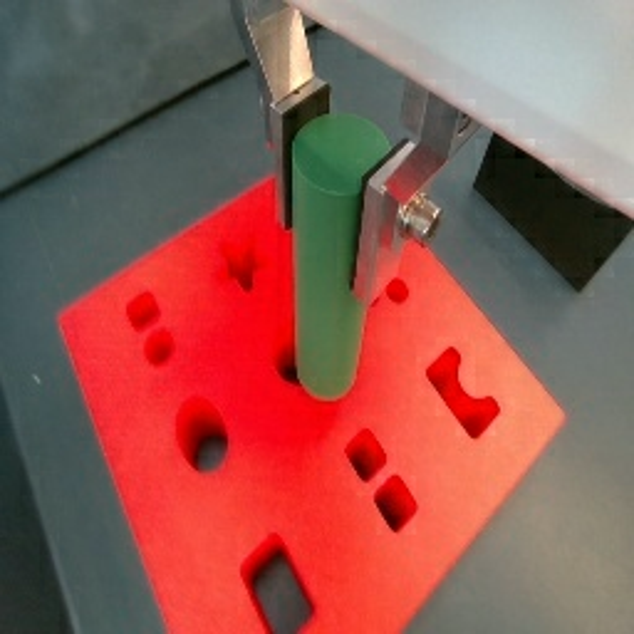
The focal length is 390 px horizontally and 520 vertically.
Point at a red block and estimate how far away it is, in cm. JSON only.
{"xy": [370, 496], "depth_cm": 20.7}
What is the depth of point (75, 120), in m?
0.364
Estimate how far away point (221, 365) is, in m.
0.236
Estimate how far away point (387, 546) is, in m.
0.198
